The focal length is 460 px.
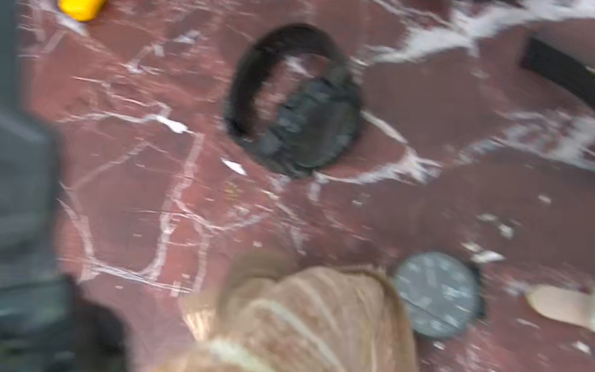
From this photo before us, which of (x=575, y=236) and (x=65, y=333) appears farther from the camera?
(x=575, y=236)

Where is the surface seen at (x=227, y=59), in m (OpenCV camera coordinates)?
(-0.047, -0.075, 0.302)

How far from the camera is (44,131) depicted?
63 millimetres

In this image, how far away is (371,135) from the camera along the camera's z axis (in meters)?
0.271

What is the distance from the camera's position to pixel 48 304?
6.3 centimetres

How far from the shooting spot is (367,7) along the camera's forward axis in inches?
11.30

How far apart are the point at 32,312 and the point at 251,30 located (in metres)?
0.264

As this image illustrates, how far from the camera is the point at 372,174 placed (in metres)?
0.266

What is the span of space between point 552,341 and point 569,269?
0.032 m

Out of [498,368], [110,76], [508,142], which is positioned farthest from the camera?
[110,76]

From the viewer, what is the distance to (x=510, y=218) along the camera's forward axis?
0.809 ft

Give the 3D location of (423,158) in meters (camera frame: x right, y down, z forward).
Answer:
(0.064, -0.012, 0.262)

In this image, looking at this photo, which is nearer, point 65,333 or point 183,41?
point 65,333

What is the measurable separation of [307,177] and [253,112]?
0.173 ft

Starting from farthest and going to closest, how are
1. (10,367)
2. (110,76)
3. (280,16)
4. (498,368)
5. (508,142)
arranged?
(110,76) → (280,16) → (508,142) → (498,368) → (10,367)

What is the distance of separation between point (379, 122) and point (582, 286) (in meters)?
0.118

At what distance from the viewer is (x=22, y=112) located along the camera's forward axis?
6.2 centimetres

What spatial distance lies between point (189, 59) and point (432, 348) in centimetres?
21.9

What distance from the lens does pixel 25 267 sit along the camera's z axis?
0.063 metres

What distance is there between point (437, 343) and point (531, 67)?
0.441 ft

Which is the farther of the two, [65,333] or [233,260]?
[233,260]

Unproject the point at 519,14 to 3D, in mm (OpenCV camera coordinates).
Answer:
(109, -80, 266)

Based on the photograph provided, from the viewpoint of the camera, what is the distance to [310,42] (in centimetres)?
28.1
